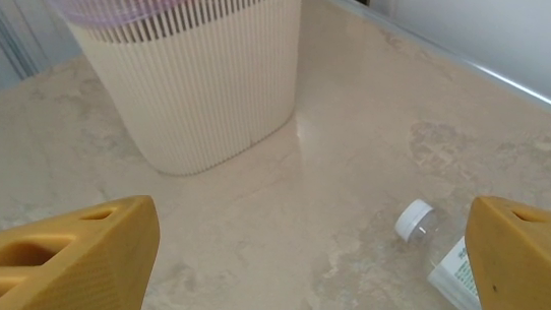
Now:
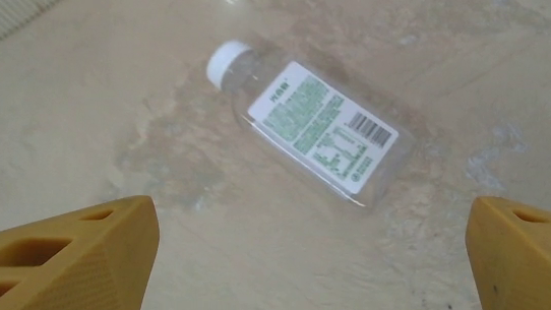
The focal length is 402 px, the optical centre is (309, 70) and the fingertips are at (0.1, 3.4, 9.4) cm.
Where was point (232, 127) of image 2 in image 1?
[409, 274]
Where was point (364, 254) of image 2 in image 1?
out of view
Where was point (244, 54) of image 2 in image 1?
[429, 213]
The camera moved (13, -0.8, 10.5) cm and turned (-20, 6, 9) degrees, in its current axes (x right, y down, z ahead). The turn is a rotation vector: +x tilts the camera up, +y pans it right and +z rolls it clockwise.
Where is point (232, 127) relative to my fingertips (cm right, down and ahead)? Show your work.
In image 1: (409, 274)
Lens distortion: small
With the camera's turn undone = (409, 274) rotated by (20, -6, -9) degrees = (374, 104)
Disparity in x = 374 − 232 = 142 px
Pixels from centre = 374 − 309 = 65 px
Depth = (focal length × move right − pixels from centre × move ahead) ÷ disparity = (402 × 13 − 65 × 10.5) ÷ 142 = (5226 − 682.5) ÷ 142 = 4543.5 ÷ 142 = 32.0 cm
Right of the camera = (x − centre x) × depth ÷ focal length = (232 − 309) × 32.0 ÷ 402 = -6.1 cm
Down from the camera = (y − centre y) × depth ÷ focal length = (127 − 70) × 32.0 ÷ 402 = 4.5 cm
From the fingertips = (right, down, depth) − fingertips = (-6.1, 4.5, 32.0) − (0.1, 3.4, 9.4) = (-6.2, 1.1, 22.6) cm
If I closed now, would that point be between the fingertips? no
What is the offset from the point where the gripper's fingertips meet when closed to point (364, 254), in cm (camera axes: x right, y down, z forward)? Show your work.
In image 1: out of view, so can't triangulate
Depth ≈ 27.1 cm
Right of the camera = (x − centre x) × depth ÷ focal length = (364 − 309) × 27.1 ÷ 402 = 3.7 cm
Down from the camera = (y − centre y) × depth ÷ focal length = (254 − 70) × 27.1 ÷ 402 = 12.4 cm
From the fingertips = (right, down, depth) − fingertips = (3.7, 12.4, 27.1) − (0.1, 3.4, 9.4) = (3.6, 9.0, 17.7) cm
If I closed now, would that point be between the fingertips? no
